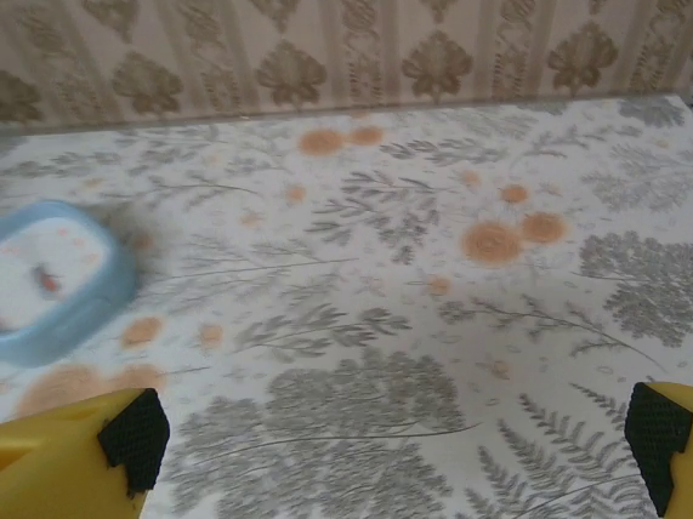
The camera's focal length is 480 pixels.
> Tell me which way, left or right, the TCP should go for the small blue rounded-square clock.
From what I can see, left.
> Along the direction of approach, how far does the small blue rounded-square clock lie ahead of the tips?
Around 18.1 cm forward.
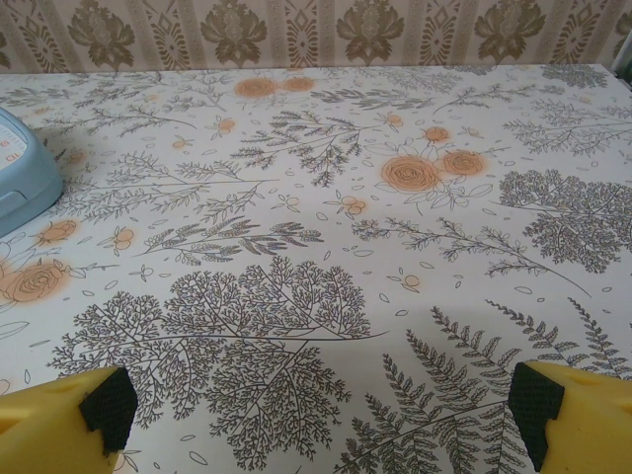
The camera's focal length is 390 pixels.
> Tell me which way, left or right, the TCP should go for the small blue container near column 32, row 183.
From what I can see, left.
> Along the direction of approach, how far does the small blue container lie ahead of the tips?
Around 16.1 cm forward.
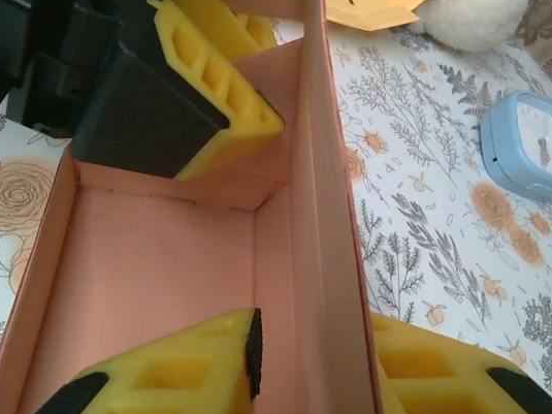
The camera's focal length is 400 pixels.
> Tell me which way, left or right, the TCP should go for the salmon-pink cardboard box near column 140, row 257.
From what I can see, left.
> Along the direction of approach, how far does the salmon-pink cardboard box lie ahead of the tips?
Around 8.4 cm forward.
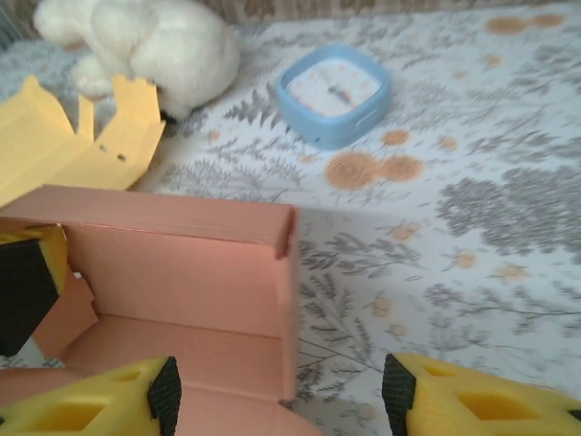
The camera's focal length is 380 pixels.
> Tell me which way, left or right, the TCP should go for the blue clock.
From what I can see, right.
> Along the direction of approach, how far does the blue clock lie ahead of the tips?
Around 29.6 cm forward.
